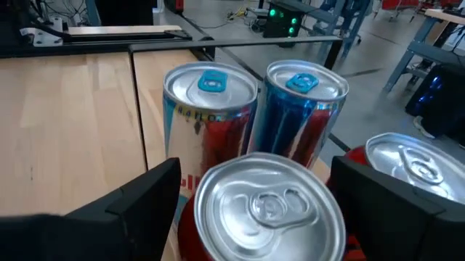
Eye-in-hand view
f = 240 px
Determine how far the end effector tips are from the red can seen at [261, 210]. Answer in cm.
I estimate 2.8 cm.
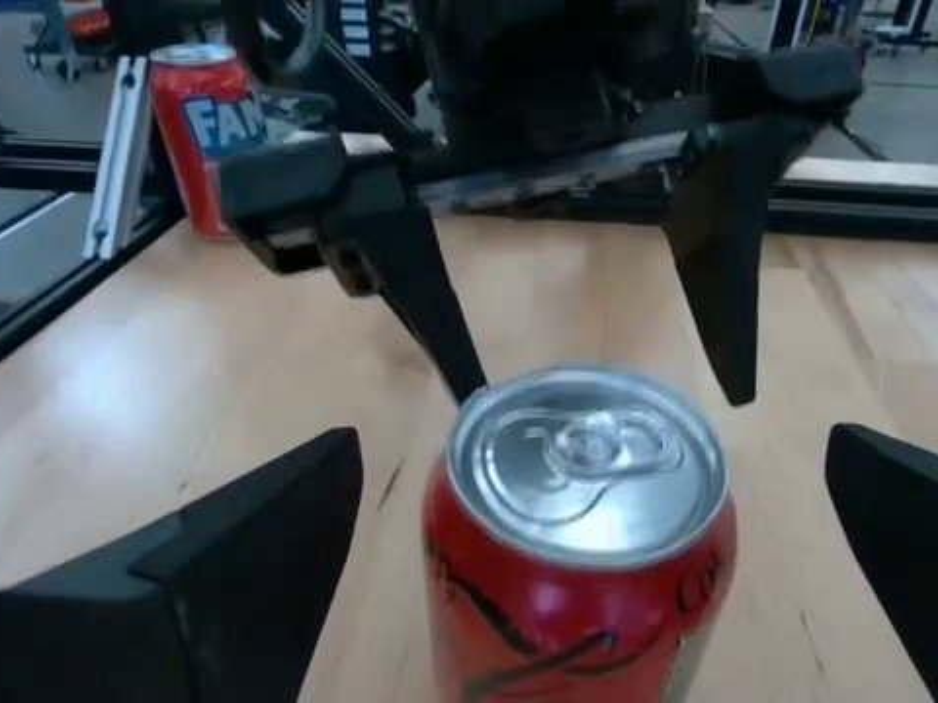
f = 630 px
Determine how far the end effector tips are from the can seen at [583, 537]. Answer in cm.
I estimate 1.3 cm.
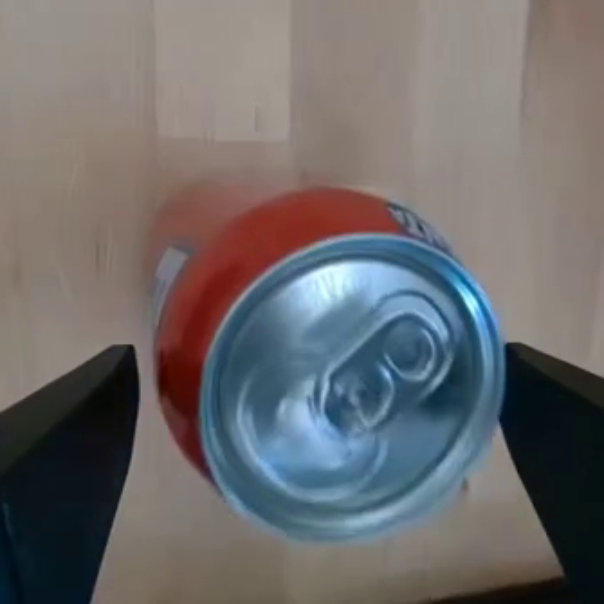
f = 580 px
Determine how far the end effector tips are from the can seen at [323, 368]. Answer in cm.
I estimate 3.1 cm.
